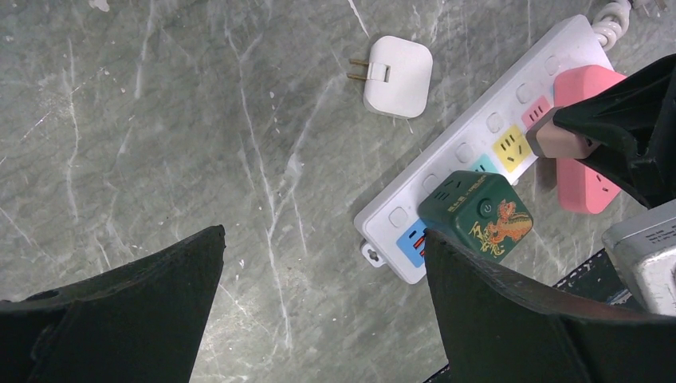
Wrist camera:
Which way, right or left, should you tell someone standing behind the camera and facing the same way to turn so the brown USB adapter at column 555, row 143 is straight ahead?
right
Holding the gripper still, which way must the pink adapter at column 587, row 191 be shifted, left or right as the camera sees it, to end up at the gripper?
left
